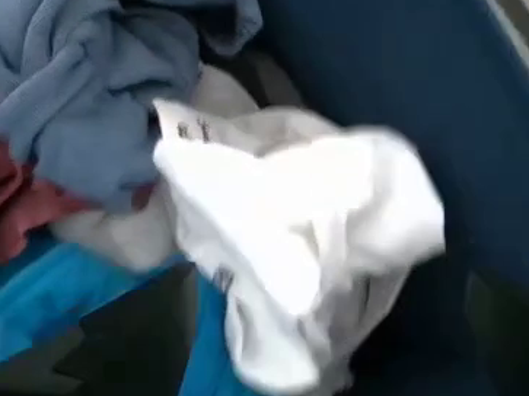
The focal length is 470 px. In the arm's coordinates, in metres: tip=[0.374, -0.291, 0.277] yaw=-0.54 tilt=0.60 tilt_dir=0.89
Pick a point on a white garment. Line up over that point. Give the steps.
White garment: pixel (303, 233)
Spot straight below the gripper: (310, 295)
Error right in the picture ≈ 0.000 m
Error up in the picture ≈ 0.022 m
Picture right, in the arm's axes = (cos(yaw), sin(yaw)) = (cos(-0.54), sin(-0.54)) = (0.858, -0.514)
Picture up, in the arm's axes = (-sin(yaw), cos(yaw)) = (0.514, 0.858)
Move = error right × picture right + error up × picture up = 0.000 × (0.858, -0.514) + 0.022 × (0.514, 0.858) = (0.011, 0.019) m
New position = tip + move = (0.374, -0.291) + (0.011, 0.019) = (0.385, -0.272) m
Distance to move = √(0.011² + 0.019²) = 0.022 m
Already lined up (within 0.02 m)? 0.022 ≥ 0.02, so no
